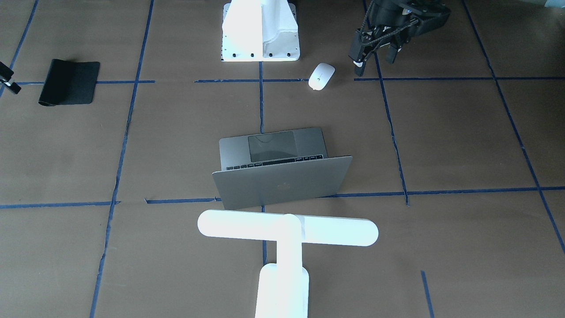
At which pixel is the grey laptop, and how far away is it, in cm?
(272, 168), 65.4 cm
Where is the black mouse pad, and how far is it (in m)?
(66, 82), 0.959 m
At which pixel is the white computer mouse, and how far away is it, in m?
(321, 75), 0.986 m
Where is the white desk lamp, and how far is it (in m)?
(283, 289), 0.422 m
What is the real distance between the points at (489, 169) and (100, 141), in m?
1.145
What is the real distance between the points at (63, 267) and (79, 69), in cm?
61.8
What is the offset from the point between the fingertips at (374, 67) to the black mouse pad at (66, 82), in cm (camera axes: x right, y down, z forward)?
-88.3, -4.0, 28.6
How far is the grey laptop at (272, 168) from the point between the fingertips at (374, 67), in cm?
31.8
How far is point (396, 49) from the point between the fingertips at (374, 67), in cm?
5.7
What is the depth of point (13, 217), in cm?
78.2
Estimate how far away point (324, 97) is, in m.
0.978
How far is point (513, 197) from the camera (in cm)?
87.0
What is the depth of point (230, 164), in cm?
85.9
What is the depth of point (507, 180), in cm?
88.6
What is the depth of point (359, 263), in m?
0.778
